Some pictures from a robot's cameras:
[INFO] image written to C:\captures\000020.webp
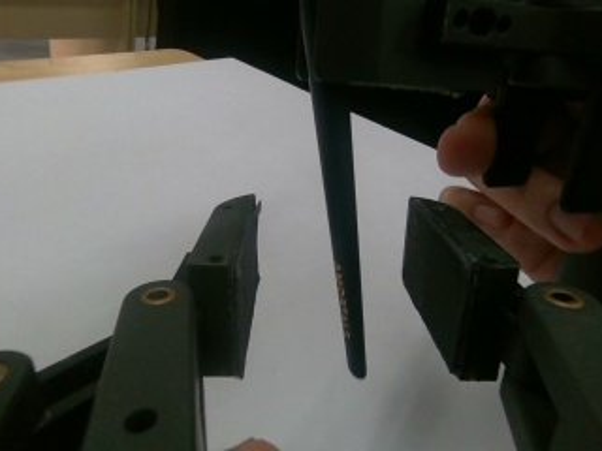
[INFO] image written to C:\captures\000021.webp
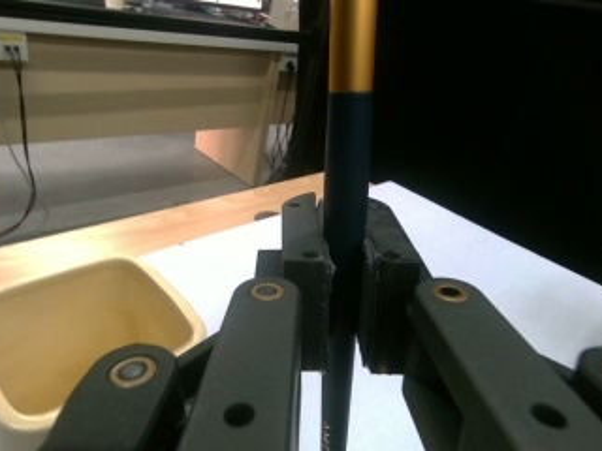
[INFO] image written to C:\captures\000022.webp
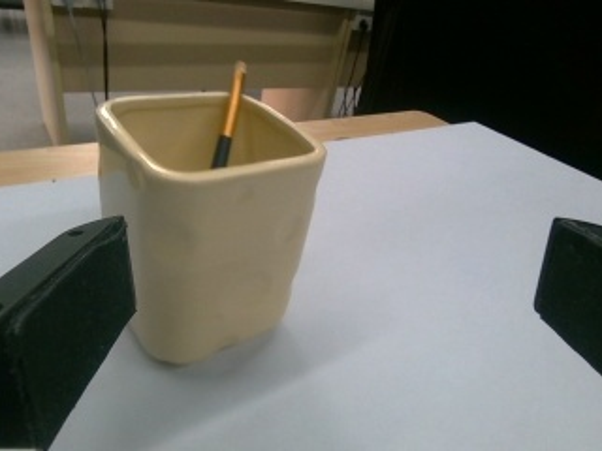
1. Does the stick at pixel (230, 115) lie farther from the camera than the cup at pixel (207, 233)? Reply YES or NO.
YES.
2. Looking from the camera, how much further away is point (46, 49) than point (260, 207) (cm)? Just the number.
115.9
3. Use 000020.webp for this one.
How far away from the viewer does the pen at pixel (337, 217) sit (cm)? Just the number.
10.0
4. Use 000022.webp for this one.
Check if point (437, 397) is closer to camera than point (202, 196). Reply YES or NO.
NO.
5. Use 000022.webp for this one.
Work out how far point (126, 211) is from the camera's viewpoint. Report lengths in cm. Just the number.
16.5
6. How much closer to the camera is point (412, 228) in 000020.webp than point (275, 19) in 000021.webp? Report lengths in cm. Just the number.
174.1
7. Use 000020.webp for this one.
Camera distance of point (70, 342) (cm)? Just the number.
17.8
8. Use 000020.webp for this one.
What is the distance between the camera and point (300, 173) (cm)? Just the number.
36.0
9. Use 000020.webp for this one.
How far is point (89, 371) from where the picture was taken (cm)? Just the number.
7.0
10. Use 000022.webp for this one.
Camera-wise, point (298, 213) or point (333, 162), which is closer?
point (298, 213)
